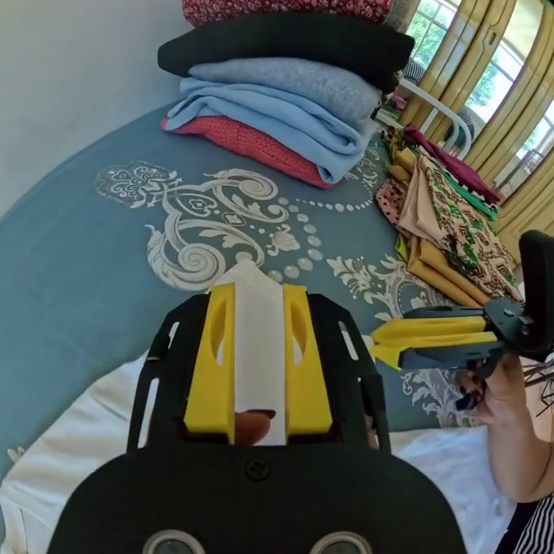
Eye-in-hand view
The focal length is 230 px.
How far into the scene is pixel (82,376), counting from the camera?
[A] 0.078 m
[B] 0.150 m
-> [B]
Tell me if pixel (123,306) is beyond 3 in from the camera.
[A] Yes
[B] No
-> [A]
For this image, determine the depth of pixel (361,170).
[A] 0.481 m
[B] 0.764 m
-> [A]
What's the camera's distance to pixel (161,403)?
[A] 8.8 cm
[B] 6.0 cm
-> [B]
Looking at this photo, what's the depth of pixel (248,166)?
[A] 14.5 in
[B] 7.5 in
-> [A]
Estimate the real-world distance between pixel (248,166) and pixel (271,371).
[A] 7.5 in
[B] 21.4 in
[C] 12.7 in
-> [C]
